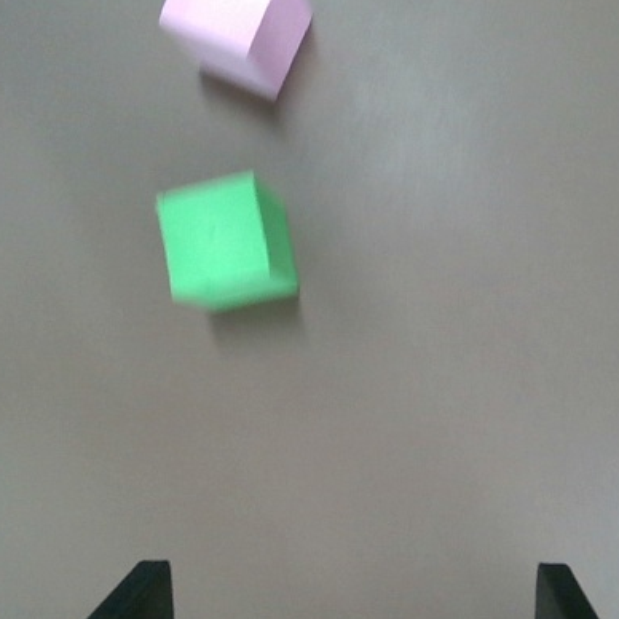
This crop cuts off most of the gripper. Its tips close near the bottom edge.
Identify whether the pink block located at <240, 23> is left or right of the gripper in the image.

The pink block located at <240, 23> is positioned to the gripper's left.

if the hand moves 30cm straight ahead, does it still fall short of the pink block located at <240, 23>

No

